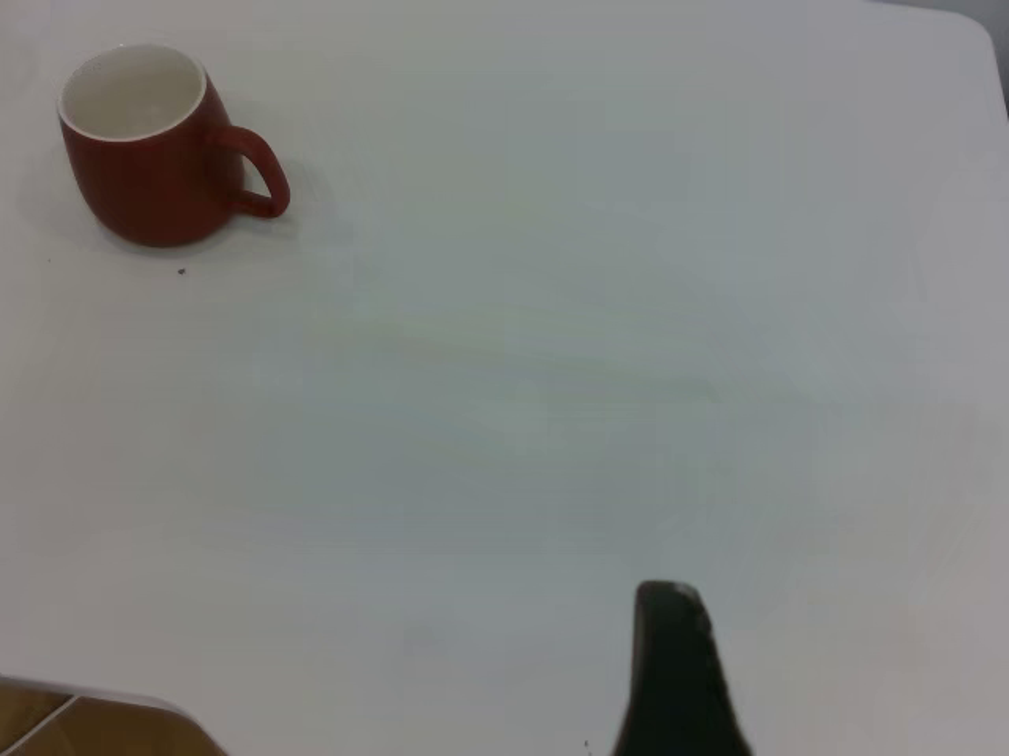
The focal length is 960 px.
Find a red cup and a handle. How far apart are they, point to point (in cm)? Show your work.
Red cup: at (155, 150), depth ~ 51.3 cm
Handle: at (246, 142), depth ~ 54.1 cm
Difference in the image plane ~ 4.3 cm
Depth difference = 54.1 - 51.3 = 2.8 cm
Straight-line distance = sqrt(difference in the image plane**2 + depth difference**2) = sqrt(4.3**2 + 2.8**2) = 5.1 cm
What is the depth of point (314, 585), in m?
0.480
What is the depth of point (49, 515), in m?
0.497
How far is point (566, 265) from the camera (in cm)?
58.5
